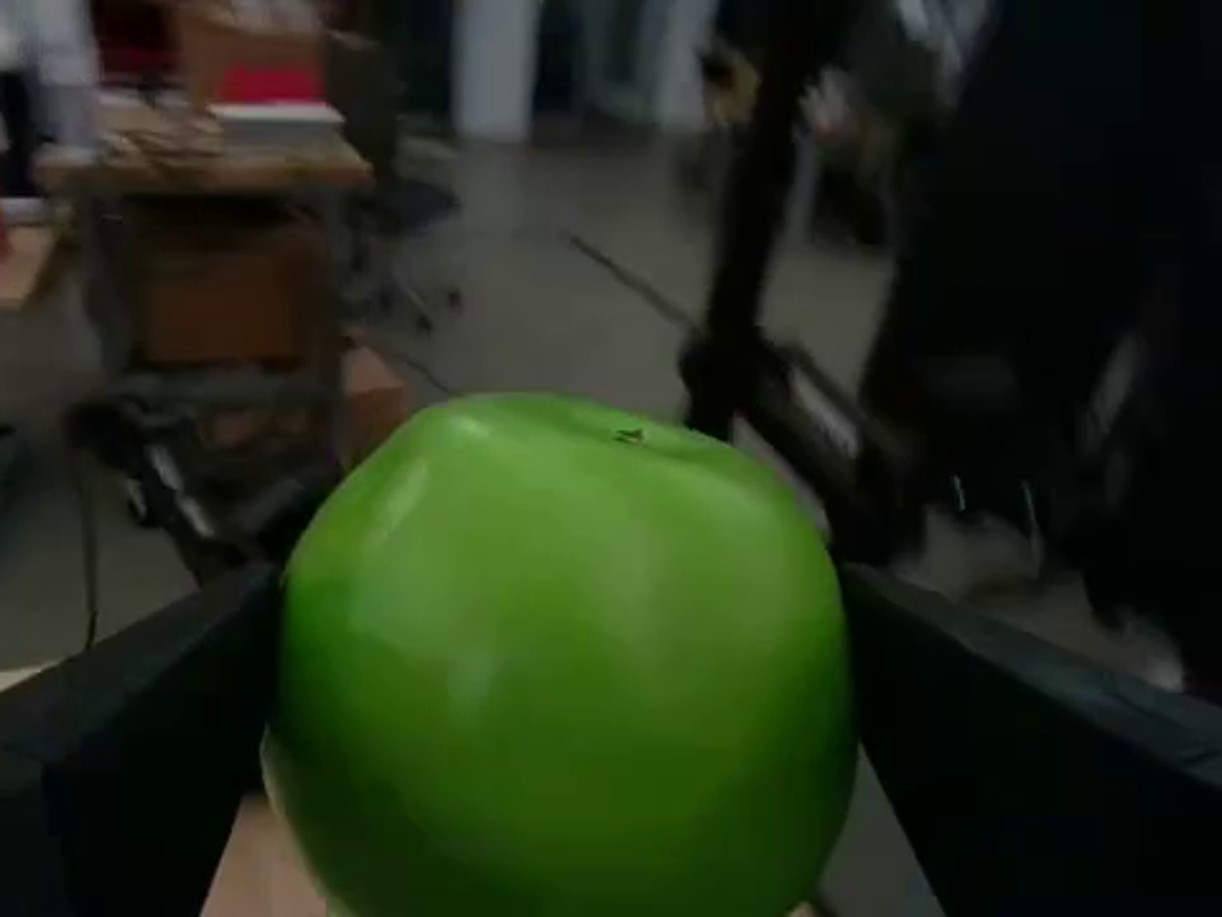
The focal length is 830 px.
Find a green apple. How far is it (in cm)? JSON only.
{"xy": [566, 739], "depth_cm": 8.1}
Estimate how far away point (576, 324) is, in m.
3.518
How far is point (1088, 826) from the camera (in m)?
0.066
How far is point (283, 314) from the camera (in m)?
2.389
